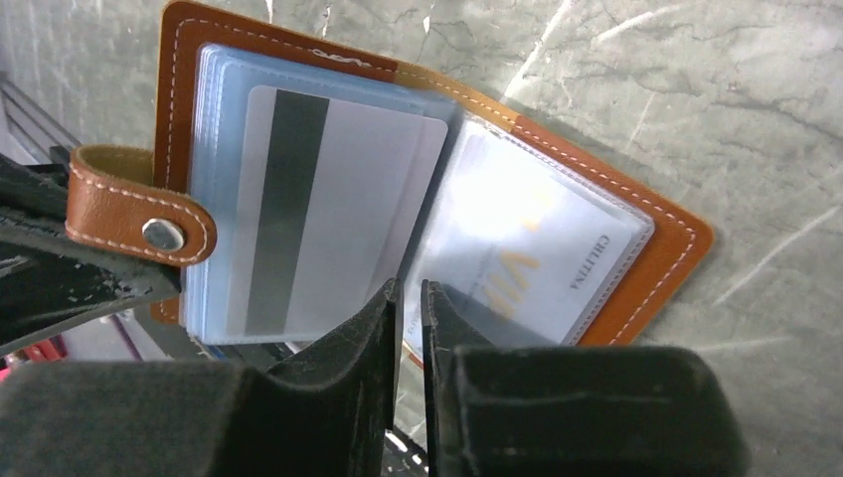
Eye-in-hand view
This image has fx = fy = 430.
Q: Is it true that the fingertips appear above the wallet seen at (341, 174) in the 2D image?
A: no
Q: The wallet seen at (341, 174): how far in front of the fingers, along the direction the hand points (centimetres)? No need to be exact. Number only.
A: 1
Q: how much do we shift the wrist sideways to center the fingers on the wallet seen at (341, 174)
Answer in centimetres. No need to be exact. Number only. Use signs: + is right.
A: -2
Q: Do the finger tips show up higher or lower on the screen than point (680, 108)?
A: lower
